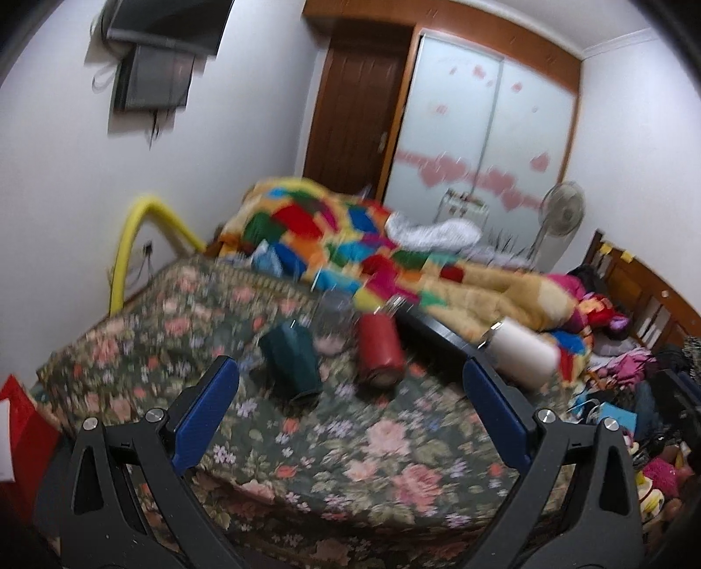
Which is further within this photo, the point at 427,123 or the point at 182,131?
the point at 427,123

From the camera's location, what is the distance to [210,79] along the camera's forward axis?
1.031 meters

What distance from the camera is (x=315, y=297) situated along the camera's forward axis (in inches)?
25.12

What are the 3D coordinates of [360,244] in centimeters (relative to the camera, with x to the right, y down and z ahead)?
(3.2, -13.4, 95.3)

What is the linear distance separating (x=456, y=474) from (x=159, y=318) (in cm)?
53.4

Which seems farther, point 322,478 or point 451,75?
point 451,75

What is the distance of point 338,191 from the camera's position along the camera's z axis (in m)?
2.813

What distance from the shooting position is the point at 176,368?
34.3cm

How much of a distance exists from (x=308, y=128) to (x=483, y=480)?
120.56 inches

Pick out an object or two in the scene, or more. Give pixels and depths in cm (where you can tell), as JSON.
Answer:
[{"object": "yellow tube", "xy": [127, 245], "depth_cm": 87.6}, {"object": "white cup", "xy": [519, 352], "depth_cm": 36.2}, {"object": "dark green cup", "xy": [292, 361], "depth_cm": 30.0}, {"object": "black flask", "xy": [432, 335], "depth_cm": 39.0}, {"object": "clear glass", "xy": [335, 322]}, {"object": "red cup", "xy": [380, 350], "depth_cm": 34.3}]

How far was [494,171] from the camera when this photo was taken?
186.8 cm

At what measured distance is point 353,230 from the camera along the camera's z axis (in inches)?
41.49

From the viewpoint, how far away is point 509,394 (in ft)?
0.258

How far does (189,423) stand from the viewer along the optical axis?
0.218ft

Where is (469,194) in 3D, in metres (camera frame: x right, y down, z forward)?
(0.985, -0.731, 2.006)

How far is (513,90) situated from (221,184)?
2.402 meters

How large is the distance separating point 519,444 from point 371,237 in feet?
3.162

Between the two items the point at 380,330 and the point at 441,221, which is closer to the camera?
the point at 380,330
